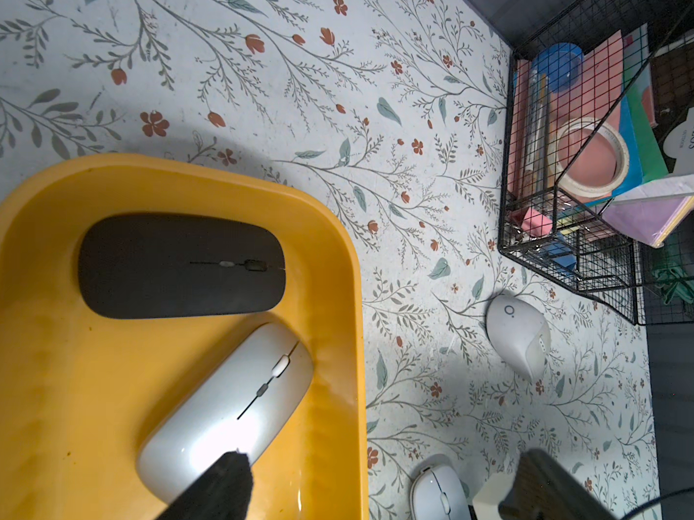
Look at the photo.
In photo terms, if a rope tied to the black mouse seen at (162, 265) is pulled leftwards, does the black mouse seen at (162, 265) move toward the centre or away from the centre?
Answer:
away from the centre
Reading the picture as a north-up map, is the white mouse seen at (436, 499) further south than the black mouse seen at (162, 265)?
Answer:
yes
If the image is cropped to the columns between its right edge and the black mouse seen at (162, 265)'s center, is the white mouse seen at (436, 499)'s center inside the crop?
Answer:
yes
Is nudging the white mouse seen at (436, 499) to the right in the camera frame the way to close the gap between it and the gripper?
Answer:
no
Which of the white mouse seen at (436, 499) or the black mouse seen at (162, 265) survives longer if the picture is cropped downward from its top?
Answer:
the white mouse
